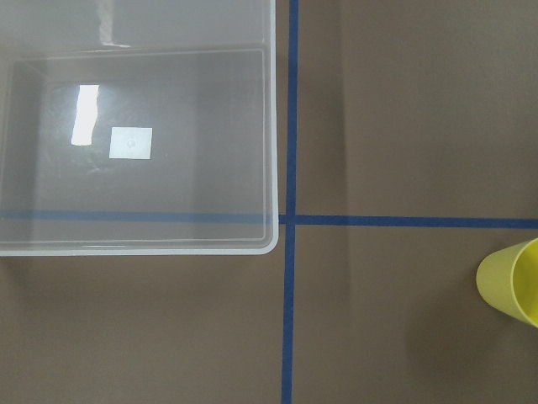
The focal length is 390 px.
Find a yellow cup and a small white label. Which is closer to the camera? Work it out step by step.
Yellow cup: at (507, 275), depth: about 33.0 cm
Small white label: at (129, 142), depth: about 42.1 cm
Comparison: 33.0 < 42.1
Closer to the camera: yellow cup
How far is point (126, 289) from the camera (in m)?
0.400
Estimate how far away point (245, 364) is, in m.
0.385
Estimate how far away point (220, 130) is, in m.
0.419
